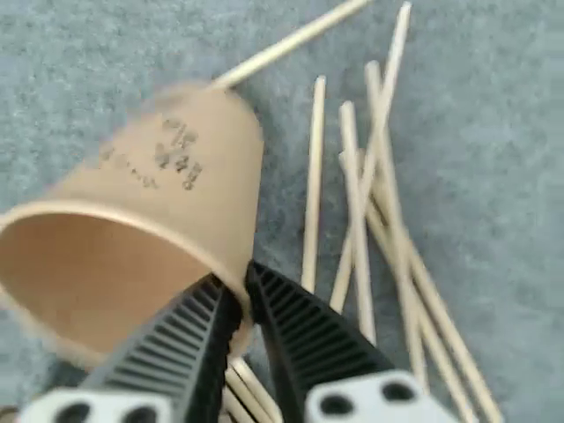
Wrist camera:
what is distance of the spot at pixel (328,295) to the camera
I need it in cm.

18.7 centimeters

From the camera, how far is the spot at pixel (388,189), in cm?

19.4 centimeters

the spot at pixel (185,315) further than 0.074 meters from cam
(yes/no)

Yes

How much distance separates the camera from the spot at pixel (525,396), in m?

0.190 meters

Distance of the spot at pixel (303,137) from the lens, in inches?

7.6 inches

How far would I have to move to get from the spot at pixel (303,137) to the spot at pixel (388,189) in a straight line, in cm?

4.9 centimeters

